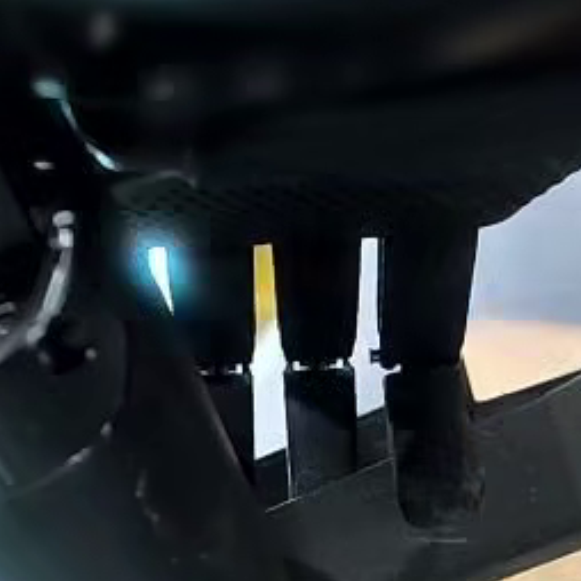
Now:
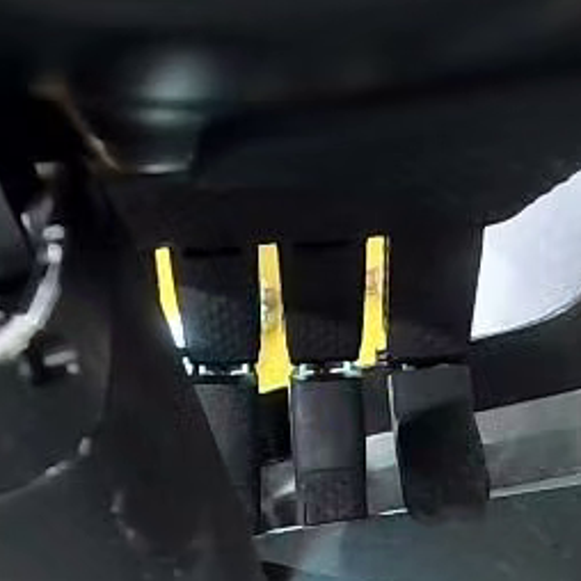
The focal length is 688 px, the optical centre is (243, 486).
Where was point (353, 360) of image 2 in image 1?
moved
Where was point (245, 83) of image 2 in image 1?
on the gripper
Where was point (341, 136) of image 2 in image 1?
on the gripper
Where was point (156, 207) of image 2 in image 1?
on the gripper
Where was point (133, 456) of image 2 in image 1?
on the gripper
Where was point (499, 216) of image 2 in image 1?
on the gripper
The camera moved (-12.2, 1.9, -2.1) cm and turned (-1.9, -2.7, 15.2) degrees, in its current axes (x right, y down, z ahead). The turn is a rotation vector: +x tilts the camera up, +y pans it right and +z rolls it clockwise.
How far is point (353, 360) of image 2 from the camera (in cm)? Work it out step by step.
In image 1: it moved, so can't triangulate
Depth by eye ~ 12.0 cm
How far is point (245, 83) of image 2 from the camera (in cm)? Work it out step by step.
In image 1: it moves with the camera, so can't triangulate
Depth by eye ~ 5.1 cm
